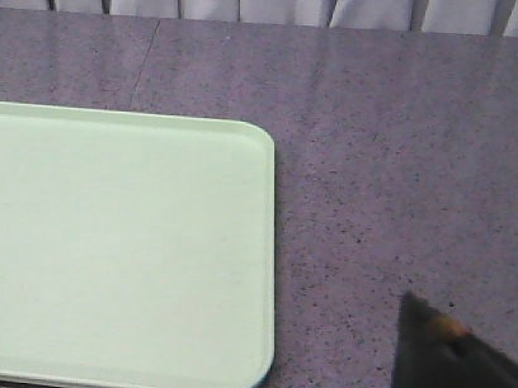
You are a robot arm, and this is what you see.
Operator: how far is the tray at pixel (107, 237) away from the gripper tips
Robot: about 30 centimetres
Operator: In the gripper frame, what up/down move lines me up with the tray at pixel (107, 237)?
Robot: down 11 centimetres
